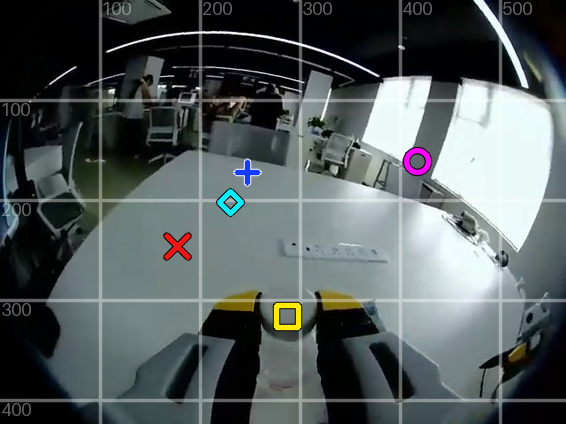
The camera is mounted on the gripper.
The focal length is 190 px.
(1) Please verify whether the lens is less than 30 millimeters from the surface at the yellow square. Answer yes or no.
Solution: No.
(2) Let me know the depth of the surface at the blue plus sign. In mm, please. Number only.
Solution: 721
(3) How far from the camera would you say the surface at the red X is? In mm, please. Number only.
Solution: 314
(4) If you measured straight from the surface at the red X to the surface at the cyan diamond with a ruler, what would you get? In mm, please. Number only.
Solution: 214
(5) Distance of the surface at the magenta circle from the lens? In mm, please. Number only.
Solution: 2400
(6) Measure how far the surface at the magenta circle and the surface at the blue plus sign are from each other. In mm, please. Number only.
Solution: 2866
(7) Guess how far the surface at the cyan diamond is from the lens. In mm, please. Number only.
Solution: 499
